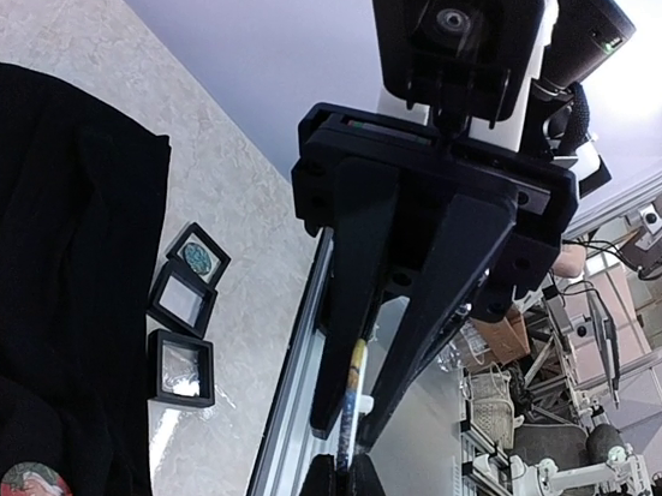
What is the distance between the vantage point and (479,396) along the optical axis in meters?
1.223

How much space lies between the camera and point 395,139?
0.136 metres

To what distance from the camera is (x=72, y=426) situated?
213 millimetres

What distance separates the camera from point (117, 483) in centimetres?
21.0

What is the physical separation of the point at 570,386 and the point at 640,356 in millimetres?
890

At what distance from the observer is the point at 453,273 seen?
112mm

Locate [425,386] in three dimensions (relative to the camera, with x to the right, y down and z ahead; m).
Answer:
(0.196, 0.285, 0.826)

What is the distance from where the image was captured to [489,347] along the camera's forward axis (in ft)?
3.242

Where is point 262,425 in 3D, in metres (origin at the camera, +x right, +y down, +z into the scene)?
(-0.079, 0.205, 0.455)

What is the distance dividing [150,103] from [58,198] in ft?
0.811

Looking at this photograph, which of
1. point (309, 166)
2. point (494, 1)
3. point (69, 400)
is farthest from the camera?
point (69, 400)

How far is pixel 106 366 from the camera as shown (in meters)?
0.324

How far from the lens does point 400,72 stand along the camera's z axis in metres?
0.097

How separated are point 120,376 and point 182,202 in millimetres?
252

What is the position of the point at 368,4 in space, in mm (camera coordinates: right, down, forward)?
(60, -394, 603)

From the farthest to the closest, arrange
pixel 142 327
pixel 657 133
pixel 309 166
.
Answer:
pixel 657 133
pixel 142 327
pixel 309 166

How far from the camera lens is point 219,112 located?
679 mm

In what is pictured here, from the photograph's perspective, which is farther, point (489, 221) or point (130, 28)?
point (130, 28)

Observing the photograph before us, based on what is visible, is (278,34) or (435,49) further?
(278,34)

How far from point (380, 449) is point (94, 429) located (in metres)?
0.484

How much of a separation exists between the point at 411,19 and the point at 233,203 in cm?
54.6

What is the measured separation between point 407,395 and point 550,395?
3271 mm

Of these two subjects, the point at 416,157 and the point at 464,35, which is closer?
the point at 464,35
